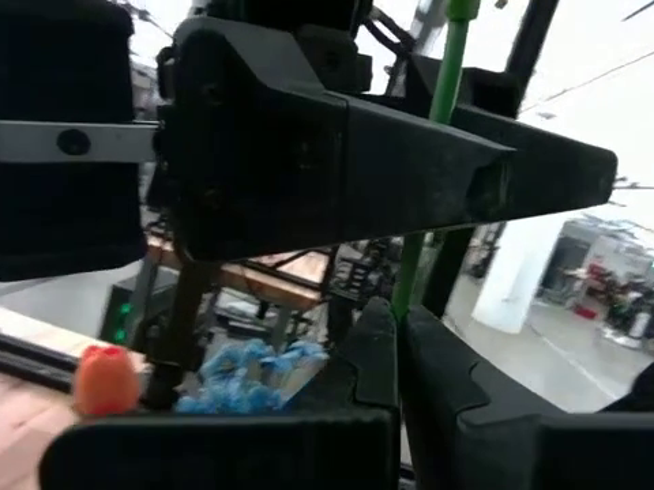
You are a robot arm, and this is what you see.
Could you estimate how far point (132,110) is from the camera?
11.6cm
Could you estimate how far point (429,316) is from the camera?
9.5cm
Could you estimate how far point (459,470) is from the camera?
6.2cm
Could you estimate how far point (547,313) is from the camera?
532.6cm
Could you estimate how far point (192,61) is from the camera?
10.6cm
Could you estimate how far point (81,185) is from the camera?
11.3cm
